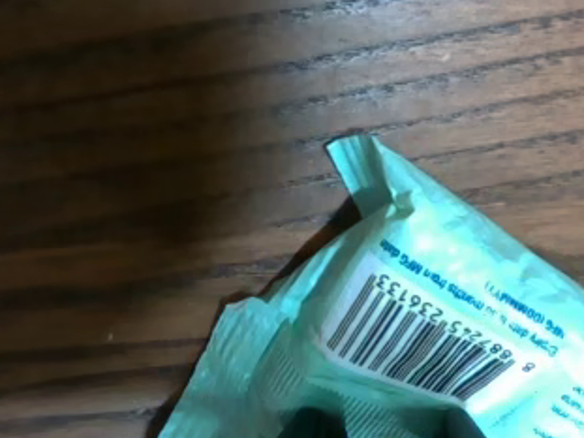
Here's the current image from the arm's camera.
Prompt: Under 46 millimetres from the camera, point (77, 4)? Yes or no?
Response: no

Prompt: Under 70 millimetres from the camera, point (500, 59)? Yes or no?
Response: no

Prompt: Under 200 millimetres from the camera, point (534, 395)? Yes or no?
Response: yes

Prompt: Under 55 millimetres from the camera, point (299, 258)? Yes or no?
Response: no

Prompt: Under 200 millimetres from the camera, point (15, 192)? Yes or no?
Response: yes

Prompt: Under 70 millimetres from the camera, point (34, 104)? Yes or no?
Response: no

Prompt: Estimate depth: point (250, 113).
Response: 91 millimetres

